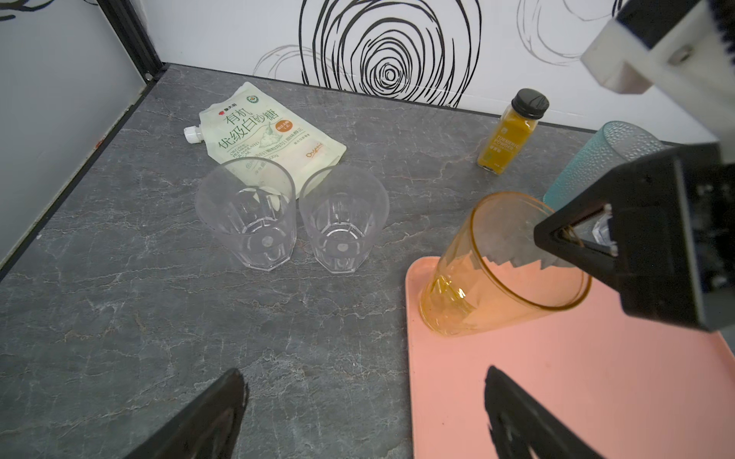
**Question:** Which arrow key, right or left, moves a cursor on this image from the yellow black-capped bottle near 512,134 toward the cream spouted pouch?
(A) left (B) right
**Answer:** A

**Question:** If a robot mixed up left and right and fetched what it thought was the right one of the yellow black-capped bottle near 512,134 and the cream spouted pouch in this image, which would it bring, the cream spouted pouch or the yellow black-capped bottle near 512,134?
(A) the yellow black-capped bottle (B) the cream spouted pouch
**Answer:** B

